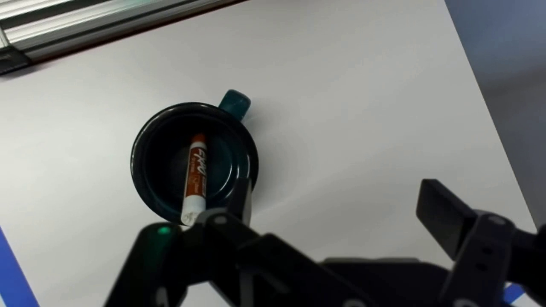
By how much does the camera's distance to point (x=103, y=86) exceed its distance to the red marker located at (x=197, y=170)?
7.2 centimetres.
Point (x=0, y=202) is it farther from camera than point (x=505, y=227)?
Yes.
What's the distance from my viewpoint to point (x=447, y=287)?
7.5 centimetres.
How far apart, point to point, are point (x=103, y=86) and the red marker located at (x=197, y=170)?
16.0 centimetres.
